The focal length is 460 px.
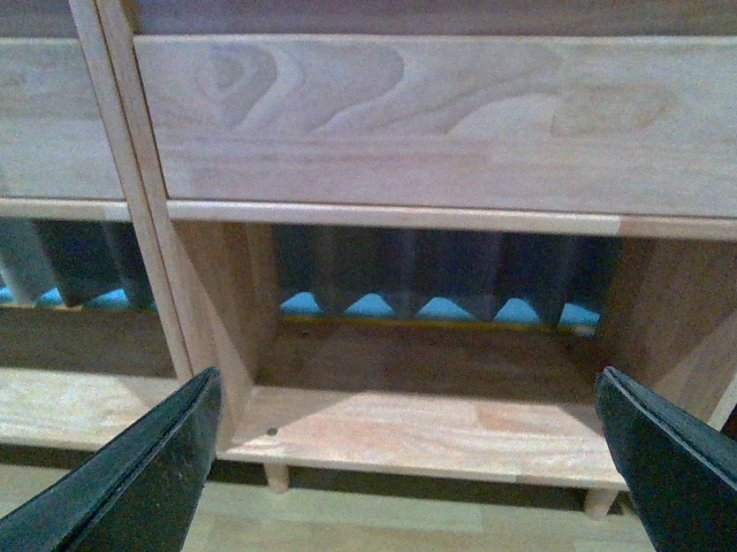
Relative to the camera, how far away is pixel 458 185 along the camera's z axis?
14.76 inches

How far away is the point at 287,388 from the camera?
0.702m

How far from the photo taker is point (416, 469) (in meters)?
0.593

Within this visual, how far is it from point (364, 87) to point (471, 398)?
50.0cm

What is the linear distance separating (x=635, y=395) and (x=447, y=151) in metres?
0.299

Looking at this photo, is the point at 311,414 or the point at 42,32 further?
the point at 311,414

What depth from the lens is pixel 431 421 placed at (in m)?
0.653

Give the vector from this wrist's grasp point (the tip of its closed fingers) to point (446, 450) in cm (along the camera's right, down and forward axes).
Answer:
(9.7, 20.4, 51.3)

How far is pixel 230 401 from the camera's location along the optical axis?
60.5 cm

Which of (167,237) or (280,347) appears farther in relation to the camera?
(280,347)

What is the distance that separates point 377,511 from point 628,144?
2.026 ft

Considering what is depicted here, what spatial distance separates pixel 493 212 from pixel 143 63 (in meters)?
0.306

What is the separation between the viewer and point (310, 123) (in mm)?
360

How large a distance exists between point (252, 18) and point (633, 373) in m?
0.645

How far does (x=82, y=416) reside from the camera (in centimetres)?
65.3

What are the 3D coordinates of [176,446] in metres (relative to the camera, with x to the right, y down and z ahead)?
(-0.034, 0.029, 0.080)

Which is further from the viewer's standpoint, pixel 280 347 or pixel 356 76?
pixel 280 347

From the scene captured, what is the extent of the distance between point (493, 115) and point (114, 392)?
2.173ft

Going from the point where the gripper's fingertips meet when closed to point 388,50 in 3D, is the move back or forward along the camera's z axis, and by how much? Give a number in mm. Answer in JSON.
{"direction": "forward", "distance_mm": 231}

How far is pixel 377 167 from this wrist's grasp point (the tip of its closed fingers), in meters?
0.296

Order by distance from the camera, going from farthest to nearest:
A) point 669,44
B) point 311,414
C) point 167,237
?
point 311,414 → point 167,237 → point 669,44

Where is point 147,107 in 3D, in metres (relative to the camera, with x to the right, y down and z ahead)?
(-0.181, -0.143, 0.374)

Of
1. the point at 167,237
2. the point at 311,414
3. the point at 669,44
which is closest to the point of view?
the point at 669,44

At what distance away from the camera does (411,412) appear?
667 mm

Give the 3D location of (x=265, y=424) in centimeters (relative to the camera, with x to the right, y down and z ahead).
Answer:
(-14.4, 20.1, 64.1)

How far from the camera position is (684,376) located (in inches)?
20.76

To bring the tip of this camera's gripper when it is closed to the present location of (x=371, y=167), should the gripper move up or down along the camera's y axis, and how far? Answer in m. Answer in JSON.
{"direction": "up", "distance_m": 0.115}
